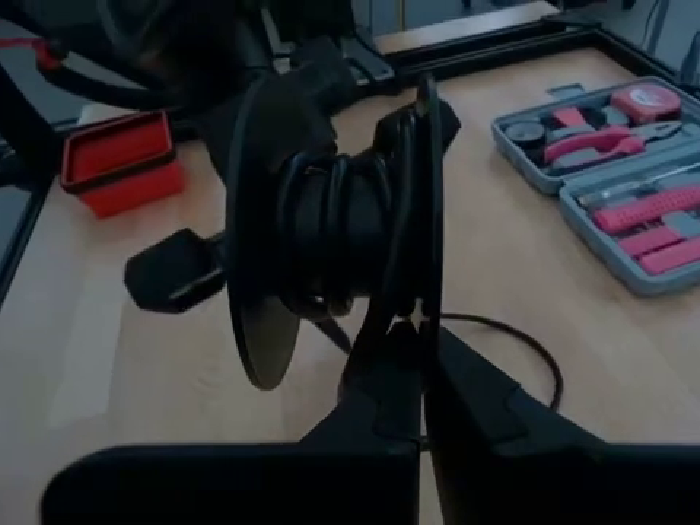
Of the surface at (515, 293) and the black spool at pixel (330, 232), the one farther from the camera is the surface at (515, 293).
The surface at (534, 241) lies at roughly 40 cm from the camera.
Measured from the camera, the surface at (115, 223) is 52 cm away.
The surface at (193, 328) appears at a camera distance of 40 cm.
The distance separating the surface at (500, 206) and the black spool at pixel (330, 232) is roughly 36 cm.
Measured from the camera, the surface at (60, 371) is 39 cm away.
